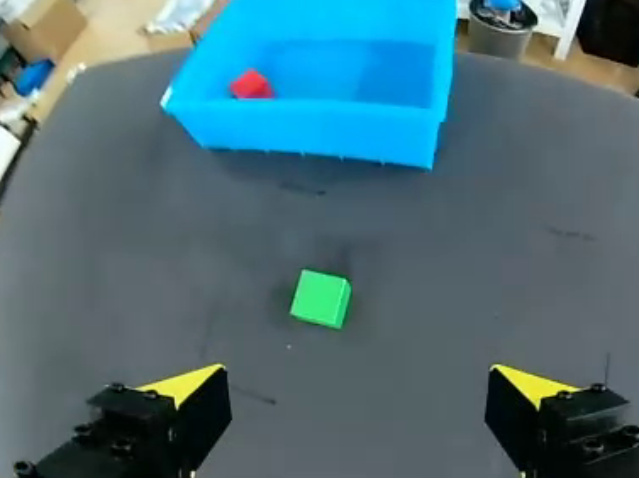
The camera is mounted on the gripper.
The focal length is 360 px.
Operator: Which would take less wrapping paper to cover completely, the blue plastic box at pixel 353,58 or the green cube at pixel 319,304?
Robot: the green cube
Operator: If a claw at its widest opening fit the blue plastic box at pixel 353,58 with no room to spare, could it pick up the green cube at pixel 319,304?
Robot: yes
